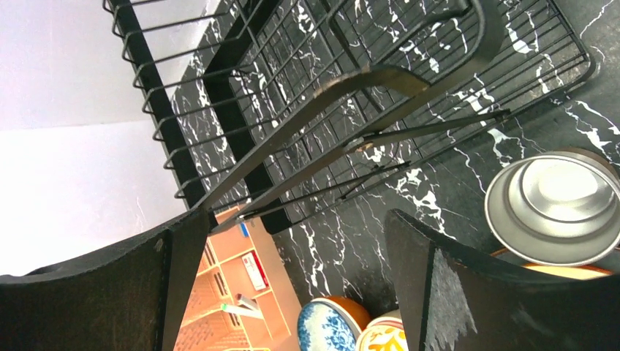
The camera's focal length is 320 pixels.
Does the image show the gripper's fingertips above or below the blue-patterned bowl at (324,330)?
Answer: above
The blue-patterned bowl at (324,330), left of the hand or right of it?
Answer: right
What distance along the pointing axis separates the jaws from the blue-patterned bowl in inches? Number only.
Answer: 1.9
